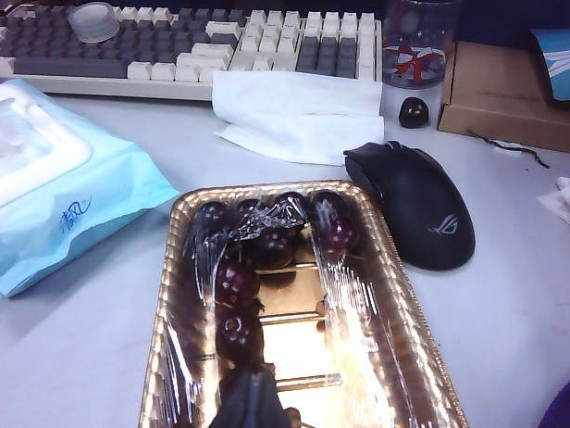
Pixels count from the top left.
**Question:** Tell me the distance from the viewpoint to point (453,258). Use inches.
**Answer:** 10.8 inches

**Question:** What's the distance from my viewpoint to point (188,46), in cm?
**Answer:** 43.7 centimeters

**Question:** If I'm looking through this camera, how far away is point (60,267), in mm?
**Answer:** 275 millimeters

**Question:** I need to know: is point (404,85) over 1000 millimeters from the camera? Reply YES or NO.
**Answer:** NO

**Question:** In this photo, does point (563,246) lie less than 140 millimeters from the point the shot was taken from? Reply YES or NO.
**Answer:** NO

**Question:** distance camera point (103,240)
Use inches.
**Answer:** 11.7 inches

